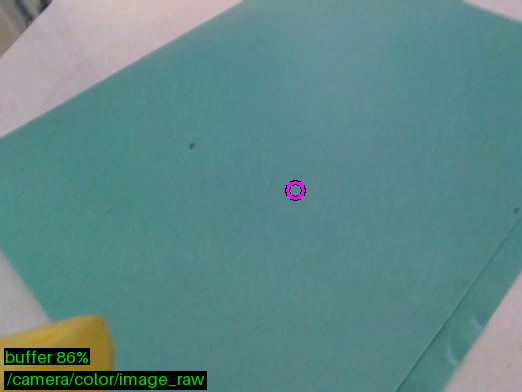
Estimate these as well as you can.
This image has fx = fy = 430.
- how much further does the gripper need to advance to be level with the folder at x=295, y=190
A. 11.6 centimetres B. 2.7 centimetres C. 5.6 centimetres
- A.
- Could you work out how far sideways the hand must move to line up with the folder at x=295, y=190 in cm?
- left 1.2 centimetres
